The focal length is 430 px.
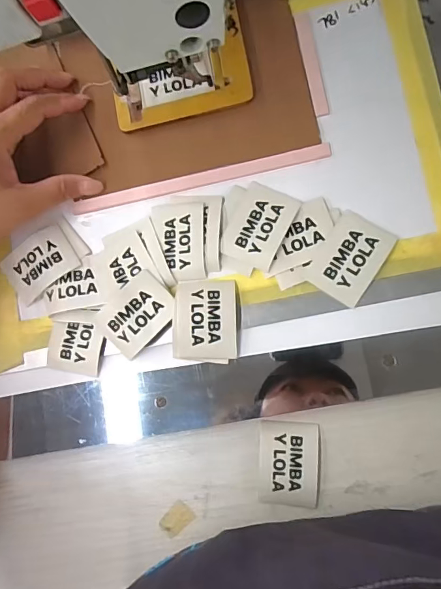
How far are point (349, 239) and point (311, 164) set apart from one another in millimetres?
62

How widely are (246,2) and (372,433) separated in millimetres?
335

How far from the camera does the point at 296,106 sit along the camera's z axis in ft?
1.042

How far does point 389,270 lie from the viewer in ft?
0.961

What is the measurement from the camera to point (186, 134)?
0.329m

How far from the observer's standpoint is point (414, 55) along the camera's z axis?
30.8 cm

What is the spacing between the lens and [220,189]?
0.317 metres

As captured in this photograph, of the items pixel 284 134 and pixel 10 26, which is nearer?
pixel 10 26

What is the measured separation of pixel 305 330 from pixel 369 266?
0.063 m

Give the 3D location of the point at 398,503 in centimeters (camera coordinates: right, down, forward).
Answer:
(12.2, 14.2, 29.3)

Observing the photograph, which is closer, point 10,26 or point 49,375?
point 10,26

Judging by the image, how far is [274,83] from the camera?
322mm

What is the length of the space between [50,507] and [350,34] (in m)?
0.426

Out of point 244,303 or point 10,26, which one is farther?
point 244,303

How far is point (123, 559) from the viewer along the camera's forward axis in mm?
317

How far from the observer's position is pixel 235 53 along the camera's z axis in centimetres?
32.3

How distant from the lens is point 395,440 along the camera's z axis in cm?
30.0

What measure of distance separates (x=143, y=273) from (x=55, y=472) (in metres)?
0.170

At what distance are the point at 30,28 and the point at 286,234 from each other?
0.189 m

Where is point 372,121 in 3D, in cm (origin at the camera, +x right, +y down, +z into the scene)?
(10.9, -12.4, 30.8)

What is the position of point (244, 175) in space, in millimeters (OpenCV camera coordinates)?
(18, -88, 317)

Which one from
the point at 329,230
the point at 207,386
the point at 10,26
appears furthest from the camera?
the point at 207,386

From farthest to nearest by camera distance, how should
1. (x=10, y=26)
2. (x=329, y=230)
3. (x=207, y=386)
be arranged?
1. (x=207, y=386)
2. (x=329, y=230)
3. (x=10, y=26)
